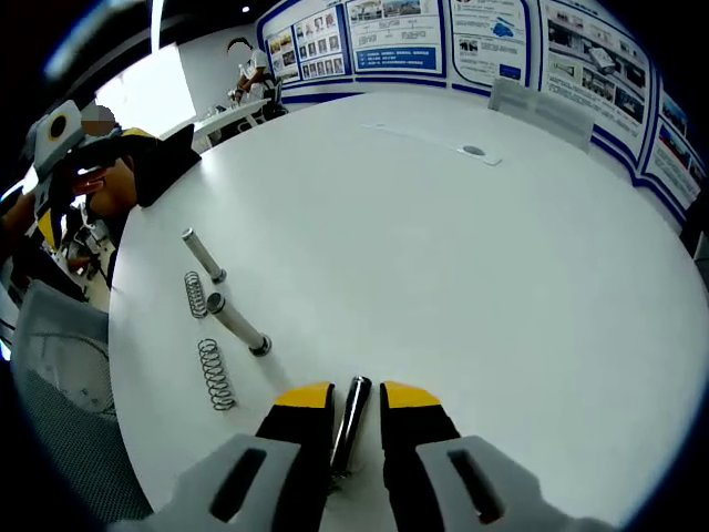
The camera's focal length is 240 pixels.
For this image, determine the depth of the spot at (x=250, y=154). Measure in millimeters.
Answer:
408
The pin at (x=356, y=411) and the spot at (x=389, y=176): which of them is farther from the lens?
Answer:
spot at (x=389, y=176)
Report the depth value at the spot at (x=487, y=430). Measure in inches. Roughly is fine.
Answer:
4
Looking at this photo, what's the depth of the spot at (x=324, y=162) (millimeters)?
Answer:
318
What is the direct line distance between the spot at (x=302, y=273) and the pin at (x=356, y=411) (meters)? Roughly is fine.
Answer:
0.11
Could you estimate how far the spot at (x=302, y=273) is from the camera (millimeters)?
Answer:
184
